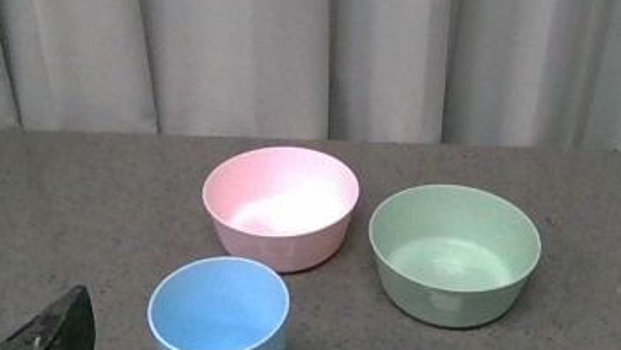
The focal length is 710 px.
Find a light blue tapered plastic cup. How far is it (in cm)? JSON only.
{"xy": [217, 311], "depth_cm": 42.8}
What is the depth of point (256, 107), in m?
0.689
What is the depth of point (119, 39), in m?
0.656
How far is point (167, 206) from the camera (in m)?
0.602
